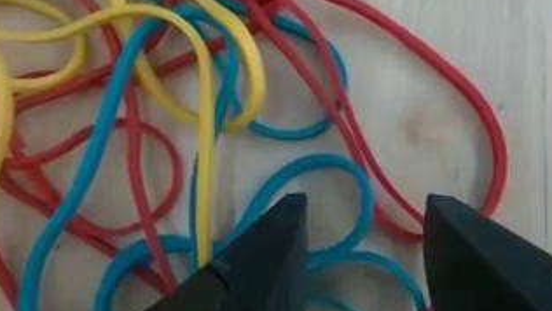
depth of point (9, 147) roughly 12.6 cm
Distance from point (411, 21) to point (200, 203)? roughly 6.1 cm
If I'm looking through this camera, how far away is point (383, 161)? roughly 12.1 cm
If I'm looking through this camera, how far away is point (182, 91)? roughly 12.7 cm
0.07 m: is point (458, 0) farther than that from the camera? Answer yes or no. yes
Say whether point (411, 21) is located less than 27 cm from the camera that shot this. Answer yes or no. yes
